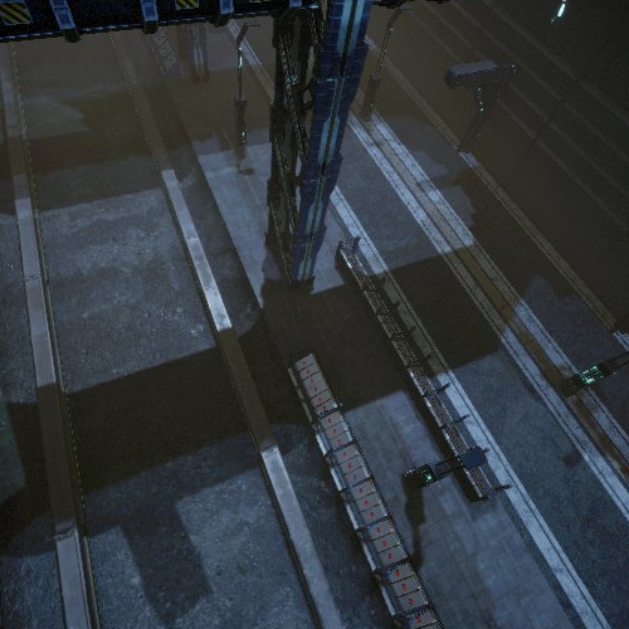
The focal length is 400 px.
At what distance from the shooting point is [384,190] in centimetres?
2074

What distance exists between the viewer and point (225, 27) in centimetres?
2652

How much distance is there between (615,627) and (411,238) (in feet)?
50.4

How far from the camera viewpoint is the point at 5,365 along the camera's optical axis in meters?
14.5

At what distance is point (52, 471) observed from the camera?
1288cm

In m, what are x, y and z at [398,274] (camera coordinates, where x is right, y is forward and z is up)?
(3.71, 18.20, 1.79)

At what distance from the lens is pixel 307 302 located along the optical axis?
1687 centimetres

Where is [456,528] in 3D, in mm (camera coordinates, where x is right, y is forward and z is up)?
(4579, 13426, -6983)

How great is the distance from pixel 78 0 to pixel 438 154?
2007 cm

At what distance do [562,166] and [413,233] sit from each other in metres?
7.07

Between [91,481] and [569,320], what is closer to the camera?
[91,481]

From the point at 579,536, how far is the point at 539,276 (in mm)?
10765

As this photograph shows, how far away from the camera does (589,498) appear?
14.5 m

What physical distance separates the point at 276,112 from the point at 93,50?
70.1ft

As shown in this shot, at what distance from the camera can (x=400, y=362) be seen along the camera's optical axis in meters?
15.5

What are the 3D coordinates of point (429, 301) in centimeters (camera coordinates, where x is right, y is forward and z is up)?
(496, 1772, 59)

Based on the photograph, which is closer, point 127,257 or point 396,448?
point 396,448

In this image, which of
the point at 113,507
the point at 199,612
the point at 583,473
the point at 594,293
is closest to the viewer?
the point at 199,612

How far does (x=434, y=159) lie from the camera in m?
22.5

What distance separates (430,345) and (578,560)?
27.3 ft

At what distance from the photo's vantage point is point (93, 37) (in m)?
26.0

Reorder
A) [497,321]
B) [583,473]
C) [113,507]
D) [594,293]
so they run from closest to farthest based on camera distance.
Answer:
[113,507] → [583,473] → [497,321] → [594,293]

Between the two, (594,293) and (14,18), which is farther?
(594,293)
